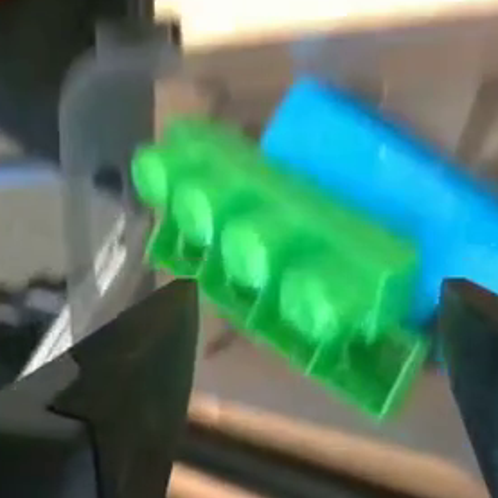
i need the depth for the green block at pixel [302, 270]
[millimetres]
196 millimetres
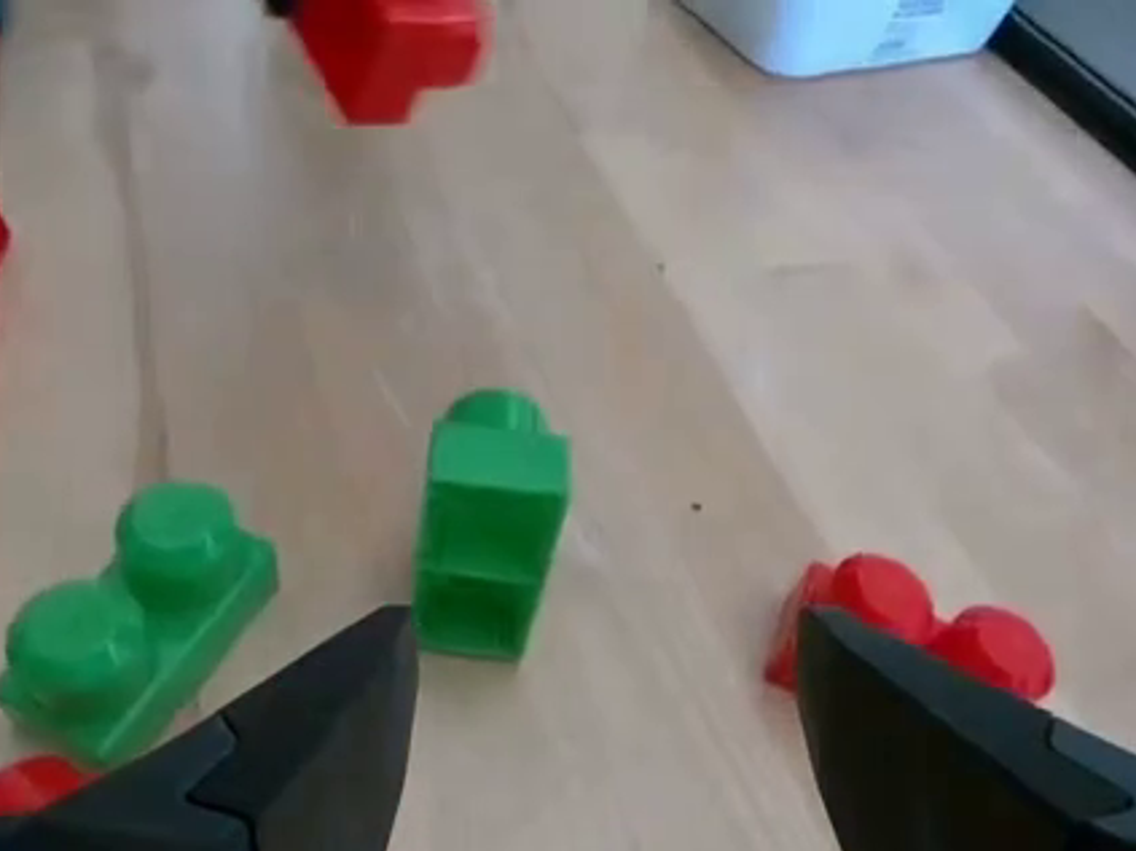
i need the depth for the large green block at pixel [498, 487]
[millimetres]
188 millimetres
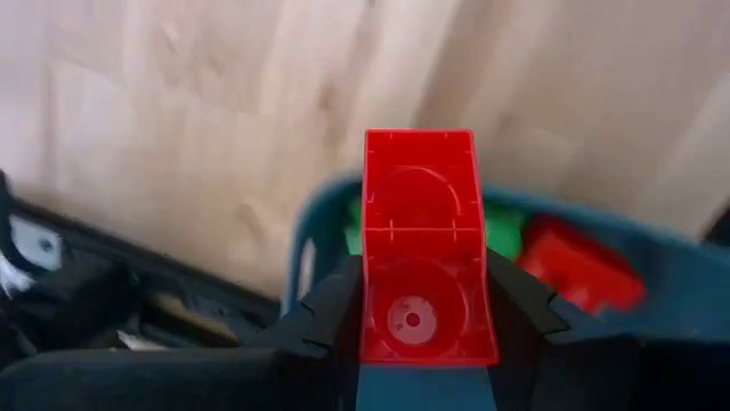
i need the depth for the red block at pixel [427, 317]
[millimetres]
94 millimetres
